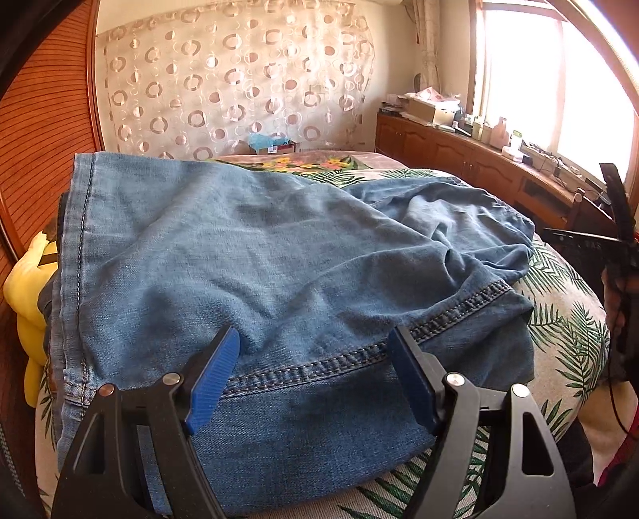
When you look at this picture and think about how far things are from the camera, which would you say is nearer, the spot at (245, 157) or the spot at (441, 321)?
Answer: the spot at (441, 321)
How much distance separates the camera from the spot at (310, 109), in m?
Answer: 1.72 m
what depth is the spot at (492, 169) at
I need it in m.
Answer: 1.10 m
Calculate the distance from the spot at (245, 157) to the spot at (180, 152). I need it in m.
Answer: 0.78 m
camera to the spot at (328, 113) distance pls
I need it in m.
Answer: 1.77 m
